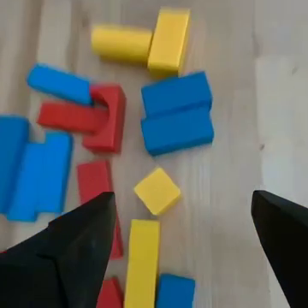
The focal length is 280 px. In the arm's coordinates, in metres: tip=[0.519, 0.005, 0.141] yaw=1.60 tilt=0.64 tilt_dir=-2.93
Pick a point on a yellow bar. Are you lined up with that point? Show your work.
Yellow bar: at (142, 250)
Where the gripper would land, going straight down: (192, 219)
Gap right in the picture ≈ -0.044 m
Gap up in the picture ≈ -0.026 m
Picture right, in the arm's axes = (cos(yaw), sin(yaw)) = (cos(1.60), sin(1.60)) = (-0.029, 1.000)
Picture up, in the arm's axes = (-sin(yaw), cos(yaw)) = (-1.000, -0.029)
Move = gap right × picture right + gap up × picture up = -0.044 × (-0.029, 1.000) + (-0.026) × (-1.000, -0.029) = (0.027, -0.043) m
Target = tip + move = (0.519, 0.005) + (0.027, -0.043) = (0.546, -0.038) m
Length of the move = √(0.027² + (-0.043)²) = 0.051 m
Lined up (within 0.02 m)? 0.051 ≥ 0.02, so no
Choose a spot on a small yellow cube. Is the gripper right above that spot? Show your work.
Small yellow cube: at (157, 190)
Where the gripper would land, going straight down: (192, 219)
Gap right in the picture ≈ -0.027 m
Gap up in the picture ≈ 0.023 m
Picture right, in the arm's axes = (cos(yaw), sin(yaw)) = (cos(1.60), sin(1.60)) = (-0.029, 1.000)
Picture up, in the arm's axes = (-sin(yaw), cos(yaw)) = (-1.000, -0.029)
Move = gap right × picture right + gap up × picture up = -0.027 × (-0.029, 1.000) + 0.023 × (-1.000, -0.029) = (-0.022, -0.028) m
Target = tip + move = (0.519, 0.005) + (-0.022, -0.028) = (0.497, -0.023) m
Length of the move = √((-0.022)² + (-0.028)²) = 0.036 m
Lined up (within 0.02 m)? 0.036 ≥ 0.02, so no
